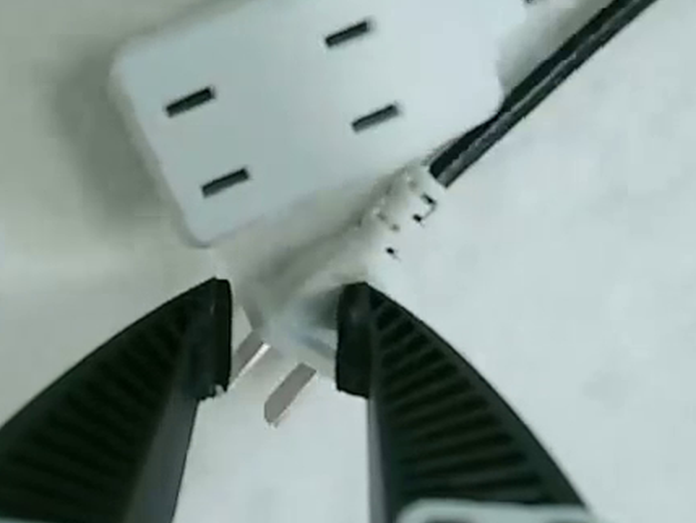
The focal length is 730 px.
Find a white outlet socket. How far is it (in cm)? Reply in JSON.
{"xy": [299, 85], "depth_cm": 9.4}
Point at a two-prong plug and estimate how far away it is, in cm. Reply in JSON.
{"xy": [302, 294], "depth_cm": 12.9}
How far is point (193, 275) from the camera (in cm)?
12.9
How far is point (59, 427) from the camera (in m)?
0.09
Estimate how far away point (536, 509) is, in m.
0.08
